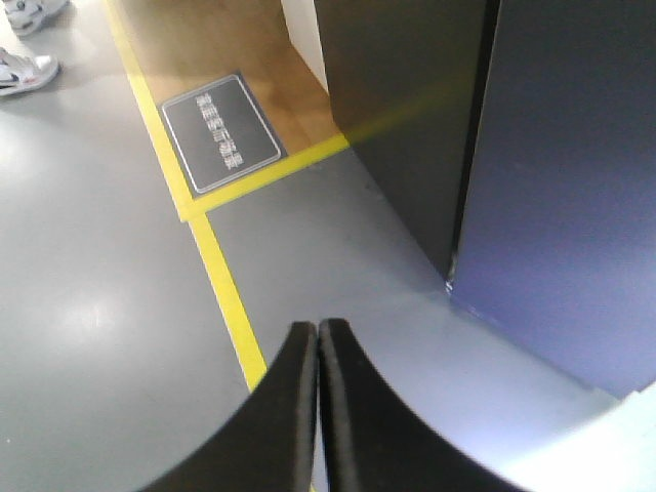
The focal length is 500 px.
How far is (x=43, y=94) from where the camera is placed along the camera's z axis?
1.779 m

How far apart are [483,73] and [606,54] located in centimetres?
15.8

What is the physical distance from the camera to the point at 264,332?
1194mm

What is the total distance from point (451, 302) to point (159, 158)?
950 mm

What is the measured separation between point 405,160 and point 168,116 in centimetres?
91.0

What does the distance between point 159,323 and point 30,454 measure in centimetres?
39.5

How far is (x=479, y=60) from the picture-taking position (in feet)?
2.025

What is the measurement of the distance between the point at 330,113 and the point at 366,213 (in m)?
0.374

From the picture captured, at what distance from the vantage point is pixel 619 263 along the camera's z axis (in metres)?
0.669

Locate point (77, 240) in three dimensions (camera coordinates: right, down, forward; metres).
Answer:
(-0.667, 0.040, 1.433)

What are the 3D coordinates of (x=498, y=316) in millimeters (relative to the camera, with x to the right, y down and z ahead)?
(386, 188, 1055)

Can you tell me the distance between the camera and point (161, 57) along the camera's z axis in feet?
5.803

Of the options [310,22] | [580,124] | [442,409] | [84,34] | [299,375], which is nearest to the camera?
[299,375]

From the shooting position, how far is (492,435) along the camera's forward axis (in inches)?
39.53

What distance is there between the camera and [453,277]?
108.4cm

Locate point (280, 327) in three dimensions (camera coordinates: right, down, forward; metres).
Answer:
(-0.080, 0.241, 1.195)

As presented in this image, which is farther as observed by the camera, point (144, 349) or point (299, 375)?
point (144, 349)

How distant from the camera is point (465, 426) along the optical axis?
102.0 cm

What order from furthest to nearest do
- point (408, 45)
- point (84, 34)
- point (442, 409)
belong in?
point (84, 34) → point (442, 409) → point (408, 45)

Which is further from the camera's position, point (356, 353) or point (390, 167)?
point (390, 167)

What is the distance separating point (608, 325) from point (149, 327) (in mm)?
989

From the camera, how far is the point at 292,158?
1.436 metres

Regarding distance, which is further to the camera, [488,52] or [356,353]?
[488,52]
